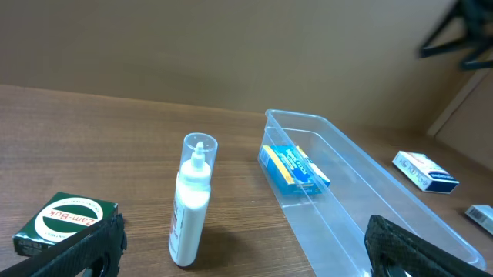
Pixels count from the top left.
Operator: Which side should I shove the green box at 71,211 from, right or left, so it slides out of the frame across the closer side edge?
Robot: right
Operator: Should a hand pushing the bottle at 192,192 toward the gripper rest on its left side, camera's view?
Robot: yes
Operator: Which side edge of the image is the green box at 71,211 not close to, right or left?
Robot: right
